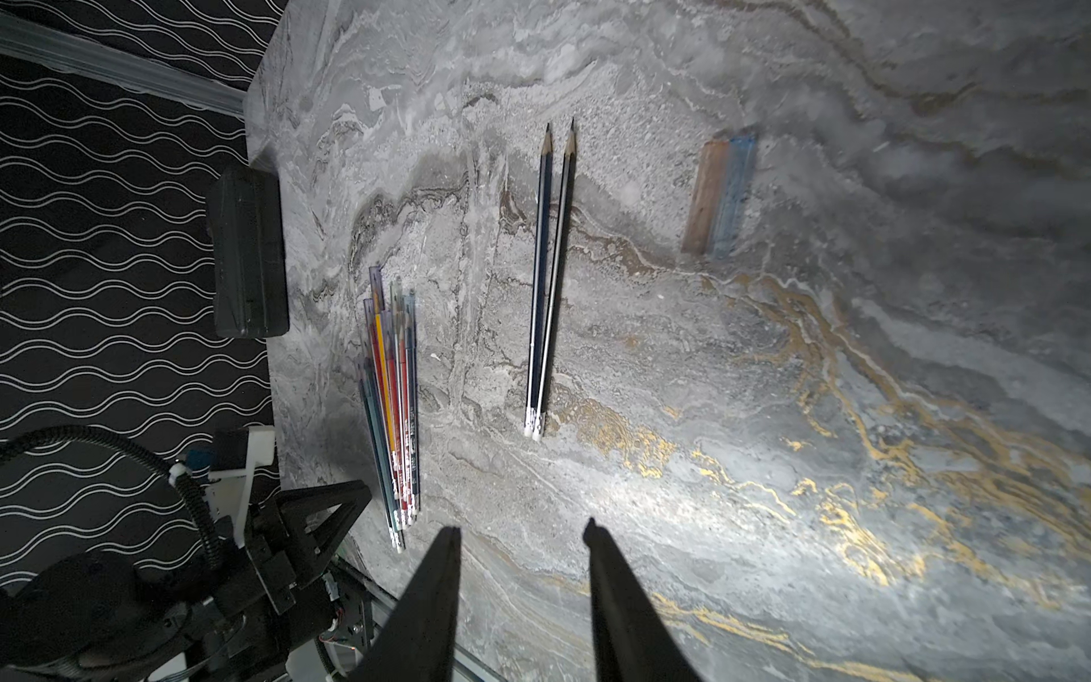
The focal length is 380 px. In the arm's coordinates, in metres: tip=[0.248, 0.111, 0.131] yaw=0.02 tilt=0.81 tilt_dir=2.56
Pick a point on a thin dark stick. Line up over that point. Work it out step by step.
Thin dark stick: at (547, 145)
Spot straight below the gripper: (695, 435)
Gap right in the image ~ -0.090 m
Gap up in the image ~ 0.154 m
Image right, in the arm's axes = (cos(yaw), sin(yaw)) = (cos(0.02), sin(0.02)) = (1.000, 0.020)
Image up, in the arm's axes = (-sin(yaw), cos(yaw)) = (-0.020, 1.000)
Move = gap right * image right + gap up * image up = -0.090 * (1.000, 0.020) + 0.154 * (-0.020, 1.000) = (-0.093, 0.152) m
Goal = tip + move = (0.248, 0.111) + (-0.093, 0.152) = (0.155, 0.263) m
Distance to move = sqrt((-0.093)**2 + 0.152**2) = 0.178 m
Lined up already (within 0.02 m)? 0.178 >= 0.02, so no
